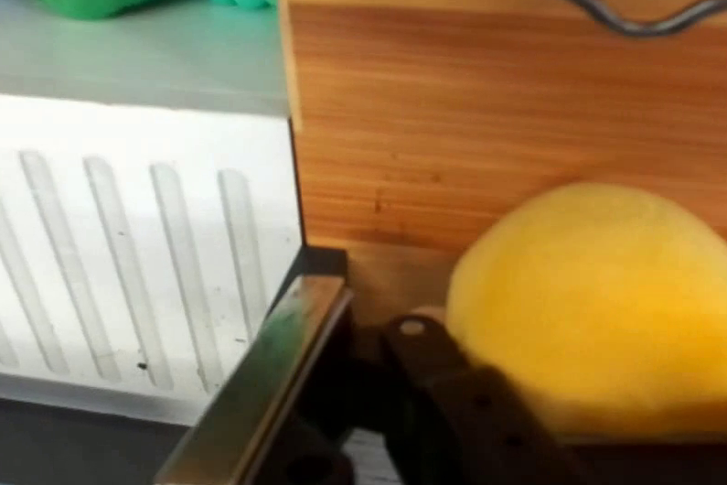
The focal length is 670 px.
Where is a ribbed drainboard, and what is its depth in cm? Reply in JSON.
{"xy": [91, 246], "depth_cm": 18.5}
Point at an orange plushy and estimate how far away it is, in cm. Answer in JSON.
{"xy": [617, 310], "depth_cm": 11.2}
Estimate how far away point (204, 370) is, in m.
0.20
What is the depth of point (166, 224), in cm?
17.5
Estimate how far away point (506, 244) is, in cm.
12.8
